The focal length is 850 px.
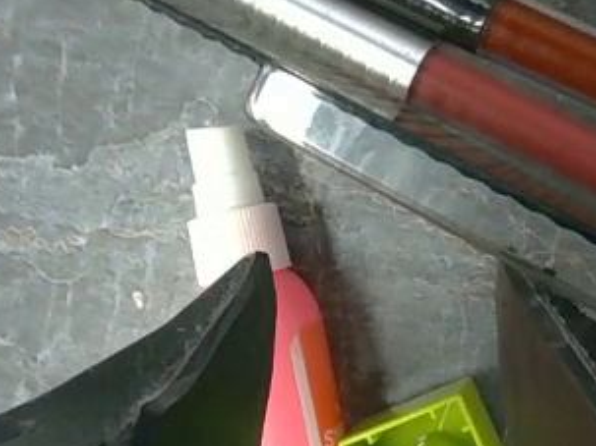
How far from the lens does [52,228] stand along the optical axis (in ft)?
0.814

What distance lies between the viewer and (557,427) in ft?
0.301

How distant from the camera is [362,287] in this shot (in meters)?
0.219

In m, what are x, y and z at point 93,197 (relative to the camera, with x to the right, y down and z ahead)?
(-0.056, -0.007, 0.244)

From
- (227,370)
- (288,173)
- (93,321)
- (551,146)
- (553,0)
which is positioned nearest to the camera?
(227,370)

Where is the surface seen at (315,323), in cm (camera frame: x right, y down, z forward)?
(0.5, 2.3, 20.3)

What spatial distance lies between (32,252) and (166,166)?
0.157 ft

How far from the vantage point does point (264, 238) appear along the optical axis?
204 millimetres

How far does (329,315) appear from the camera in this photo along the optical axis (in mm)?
222

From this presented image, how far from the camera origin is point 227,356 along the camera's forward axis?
0.342 ft

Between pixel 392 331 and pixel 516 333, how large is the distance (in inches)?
3.76

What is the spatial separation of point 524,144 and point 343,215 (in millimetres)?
81

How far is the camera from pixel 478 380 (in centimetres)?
21.0

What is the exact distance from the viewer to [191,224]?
0.686 ft

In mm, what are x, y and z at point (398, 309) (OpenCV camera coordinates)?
(26, 22, 217)

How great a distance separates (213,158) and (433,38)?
0.071m

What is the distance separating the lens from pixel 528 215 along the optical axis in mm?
205

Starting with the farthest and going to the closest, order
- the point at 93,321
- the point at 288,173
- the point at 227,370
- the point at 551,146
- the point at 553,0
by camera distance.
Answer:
the point at 93,321 > the point at 288,173 > the point at 553,0 > the point at 551,146 > the point at 227,370

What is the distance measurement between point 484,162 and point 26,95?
0.151m

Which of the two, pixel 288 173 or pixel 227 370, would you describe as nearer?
pixel 227 370

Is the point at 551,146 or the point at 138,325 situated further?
the point at 138,325

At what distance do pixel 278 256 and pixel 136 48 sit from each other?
0.248 ft

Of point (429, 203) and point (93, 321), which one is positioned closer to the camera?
point (429, 203)
